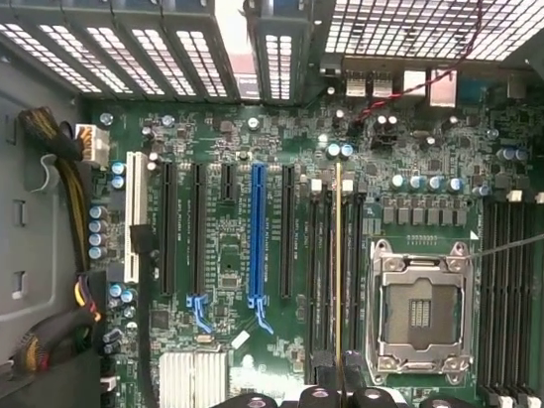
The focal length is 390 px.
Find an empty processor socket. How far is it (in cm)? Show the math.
Location: (421, 313)
Edges: (418, 372), (420, 255)
Span in the image = √((420 - 418)² + (372 - 255)²) = 117 px
Actual span ≈ 8.3 cm
Depth = focal length · actual span / span in the image = 390 · 8.3 / 117 = 27.7 cm
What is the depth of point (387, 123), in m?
0.267
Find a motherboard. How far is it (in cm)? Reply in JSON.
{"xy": [226, 269], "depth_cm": 27.3}
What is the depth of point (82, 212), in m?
0.257
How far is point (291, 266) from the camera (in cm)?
27.2
